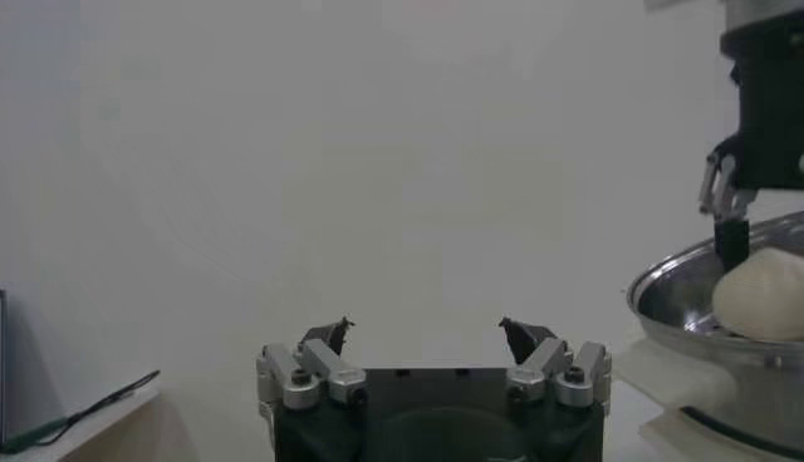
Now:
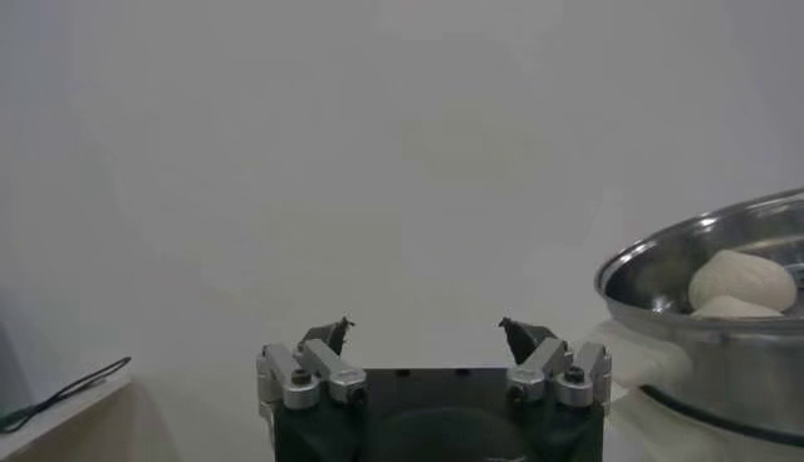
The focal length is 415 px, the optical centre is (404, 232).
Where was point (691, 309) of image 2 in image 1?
[719, 324]
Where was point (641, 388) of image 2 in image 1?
[682, 410]
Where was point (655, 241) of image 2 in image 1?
[685, 257]
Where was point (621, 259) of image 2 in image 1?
[651, 275]
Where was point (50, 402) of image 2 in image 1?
[82, 415]
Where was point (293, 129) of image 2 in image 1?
[317, 146]
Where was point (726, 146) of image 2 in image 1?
hidden
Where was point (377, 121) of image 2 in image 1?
[400, 137]
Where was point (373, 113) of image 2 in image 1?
[396, 129]
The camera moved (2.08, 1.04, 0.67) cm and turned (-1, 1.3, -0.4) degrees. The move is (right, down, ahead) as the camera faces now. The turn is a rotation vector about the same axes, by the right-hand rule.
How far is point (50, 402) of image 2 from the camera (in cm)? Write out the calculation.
Match in image 1: (82, 415)
Lens distortion: small
With the camera's turn undone = (82, 415) rotated by (1, -1.3, 0.4) degrees = (68, 407)
Parallax in x = 68 - 50 = 18 px
Pixels from centre = 68 - 404 = -336 px
Depth = (focal length * move right - pixels from centre * move ahead) / parallax = (415 * 2.08 - (-336) * 0.67) / 18 = (863.2 - (-225.12)) / 18 = 1088.32 / 18 = 60.5 cm
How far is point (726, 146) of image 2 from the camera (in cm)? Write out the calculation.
Match in image 1: hidden, so can't triangulate
Estimated depth: about 59.7 cm
